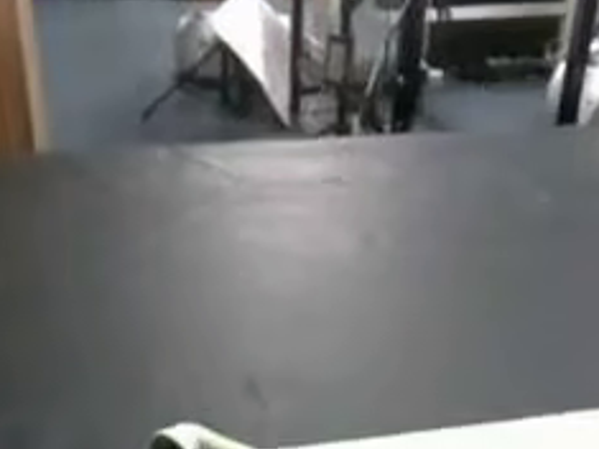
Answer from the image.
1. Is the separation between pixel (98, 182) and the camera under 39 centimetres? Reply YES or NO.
NO
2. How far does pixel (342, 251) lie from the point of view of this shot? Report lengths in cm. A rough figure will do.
Its depth is about 42 centimetres.
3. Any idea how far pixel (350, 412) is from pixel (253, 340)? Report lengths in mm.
57 millimetres
